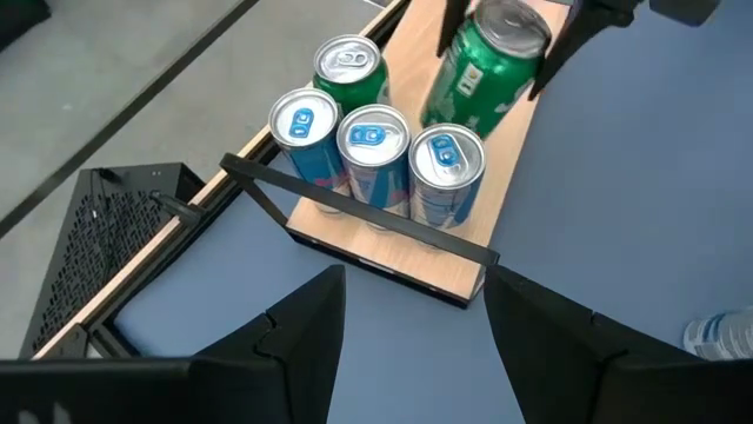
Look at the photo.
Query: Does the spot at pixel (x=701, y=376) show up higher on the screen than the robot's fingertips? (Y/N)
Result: N
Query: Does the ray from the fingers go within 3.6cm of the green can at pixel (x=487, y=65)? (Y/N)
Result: N
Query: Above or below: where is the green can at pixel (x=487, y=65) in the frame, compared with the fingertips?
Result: above
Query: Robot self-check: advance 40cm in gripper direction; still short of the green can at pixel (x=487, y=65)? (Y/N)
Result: N
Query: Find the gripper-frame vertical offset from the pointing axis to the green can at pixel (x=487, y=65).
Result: up 6.3cm
